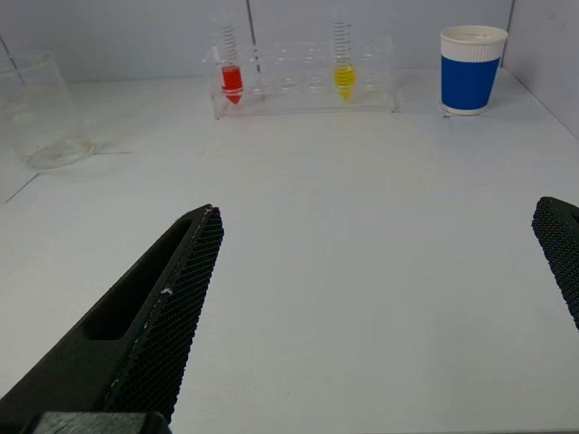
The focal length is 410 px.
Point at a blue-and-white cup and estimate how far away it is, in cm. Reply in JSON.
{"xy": [471, 42], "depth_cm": 45.6}
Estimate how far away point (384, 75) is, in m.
0.593
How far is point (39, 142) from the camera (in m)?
0.437
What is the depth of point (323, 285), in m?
0.297
